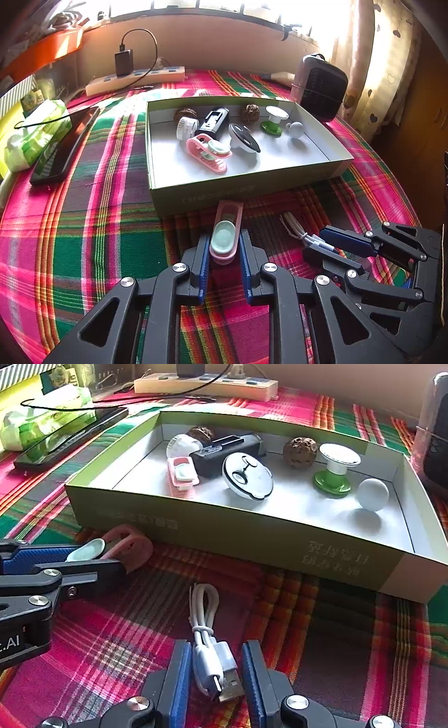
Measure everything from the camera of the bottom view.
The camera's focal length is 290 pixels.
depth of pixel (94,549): 141 millimetres
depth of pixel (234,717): 103 millimetres
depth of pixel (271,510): 198 millimetres
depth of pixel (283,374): 504 millimetres
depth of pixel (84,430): 320 millimetres
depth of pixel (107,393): 500 millimetres
